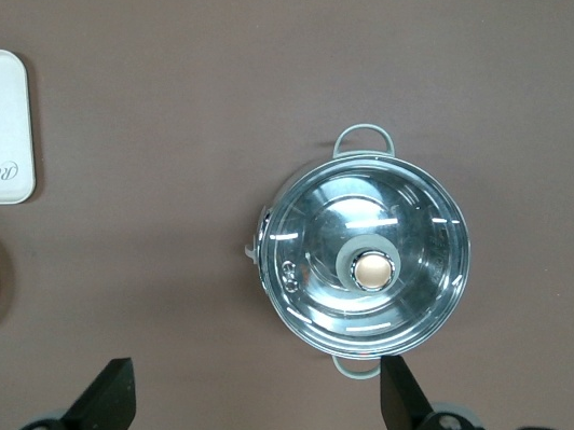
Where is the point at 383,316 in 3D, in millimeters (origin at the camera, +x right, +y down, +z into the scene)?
(123, 129, 533)

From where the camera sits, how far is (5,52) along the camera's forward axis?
1.932ft

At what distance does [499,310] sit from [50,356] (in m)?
0.69

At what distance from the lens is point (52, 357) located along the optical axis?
64.0 centimetres

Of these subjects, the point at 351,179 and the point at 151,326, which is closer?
the point at 351,179

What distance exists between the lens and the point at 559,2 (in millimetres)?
571

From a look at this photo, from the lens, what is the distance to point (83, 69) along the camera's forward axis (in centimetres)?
59.4

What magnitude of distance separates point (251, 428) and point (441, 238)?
1.347 ft

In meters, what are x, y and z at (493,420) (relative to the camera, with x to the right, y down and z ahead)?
(0.315, 0.314, 0.634)

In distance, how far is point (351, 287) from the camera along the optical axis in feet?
1.47

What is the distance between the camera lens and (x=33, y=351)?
640mm

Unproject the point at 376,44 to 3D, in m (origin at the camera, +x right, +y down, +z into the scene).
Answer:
(0.125, -0.239, 0.582)

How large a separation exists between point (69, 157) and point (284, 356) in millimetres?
434

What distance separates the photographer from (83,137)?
0.60m

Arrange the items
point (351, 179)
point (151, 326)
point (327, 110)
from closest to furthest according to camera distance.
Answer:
point (351, 179) → point (327, 110) → point (151, 326)

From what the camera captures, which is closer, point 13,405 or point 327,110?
point 327,110

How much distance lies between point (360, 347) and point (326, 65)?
1.255ft

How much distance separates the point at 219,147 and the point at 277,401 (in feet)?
1.29

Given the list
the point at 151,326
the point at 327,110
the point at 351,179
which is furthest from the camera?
the point at 151,326

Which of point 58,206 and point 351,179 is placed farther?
point 58,206

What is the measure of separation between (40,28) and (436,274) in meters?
0.64

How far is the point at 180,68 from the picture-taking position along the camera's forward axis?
1.938 feet

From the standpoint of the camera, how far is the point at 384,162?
1.559 ft
